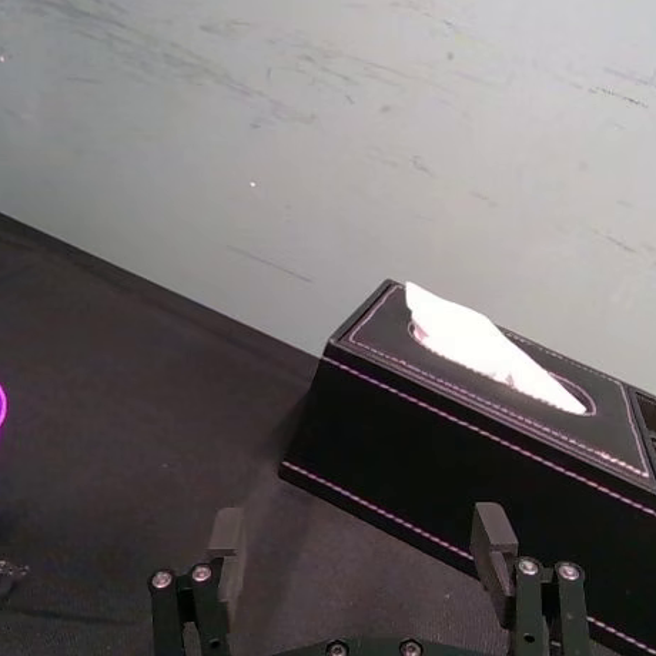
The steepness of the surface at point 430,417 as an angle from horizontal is 89 degrees.
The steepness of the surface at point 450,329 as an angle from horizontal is 35 degrees.
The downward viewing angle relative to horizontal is 25 degrees.
